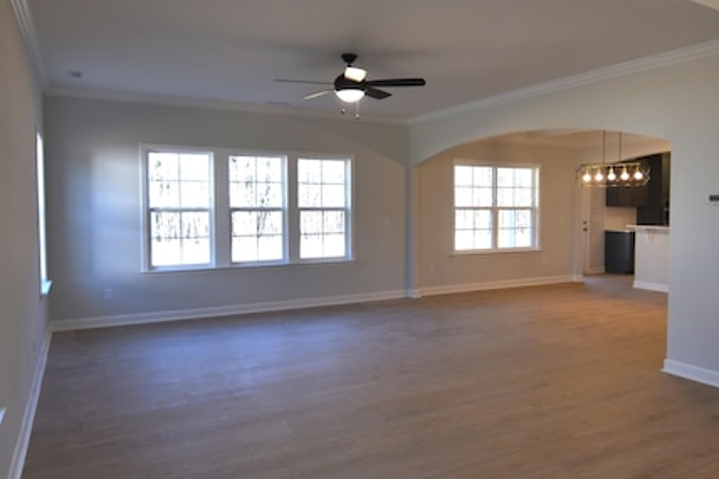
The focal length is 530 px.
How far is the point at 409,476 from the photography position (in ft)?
9.42

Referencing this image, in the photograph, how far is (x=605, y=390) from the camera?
404 centimetres

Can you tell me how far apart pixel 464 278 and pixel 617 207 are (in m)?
4.59

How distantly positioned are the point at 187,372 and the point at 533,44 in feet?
13.2

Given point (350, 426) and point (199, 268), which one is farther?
point (199, 268)

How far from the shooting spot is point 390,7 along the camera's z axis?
346cm

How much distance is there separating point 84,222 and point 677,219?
6259 millimetres

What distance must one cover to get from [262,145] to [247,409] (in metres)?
4.25

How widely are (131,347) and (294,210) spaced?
2815 mm

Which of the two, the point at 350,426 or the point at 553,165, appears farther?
the point at 553,165

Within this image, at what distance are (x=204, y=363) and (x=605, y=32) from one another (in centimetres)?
439

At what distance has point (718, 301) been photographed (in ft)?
13.2

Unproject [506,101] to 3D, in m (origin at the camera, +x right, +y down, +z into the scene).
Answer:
(1.74, -1.62, 6.08)

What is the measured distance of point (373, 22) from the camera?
12.3 feet

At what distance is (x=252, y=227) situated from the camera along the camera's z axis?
24.3 feet

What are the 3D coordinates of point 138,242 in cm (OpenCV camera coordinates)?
(-266, 4, 674)

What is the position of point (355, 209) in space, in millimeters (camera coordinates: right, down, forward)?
(-42, -454, 7927)

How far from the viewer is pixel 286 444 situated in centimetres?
333

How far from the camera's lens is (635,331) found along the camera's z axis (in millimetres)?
5870

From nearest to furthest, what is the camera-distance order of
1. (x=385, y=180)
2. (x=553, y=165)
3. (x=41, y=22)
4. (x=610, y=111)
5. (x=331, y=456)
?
(x=331, y=456)
(x=41, y=22)
(x=610, y=111)
(x=385, y=180)
(x=553, y=165)

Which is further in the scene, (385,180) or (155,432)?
(385,180)

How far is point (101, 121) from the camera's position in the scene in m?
6.50

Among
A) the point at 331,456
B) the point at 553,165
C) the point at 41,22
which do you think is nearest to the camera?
the point at 331,456
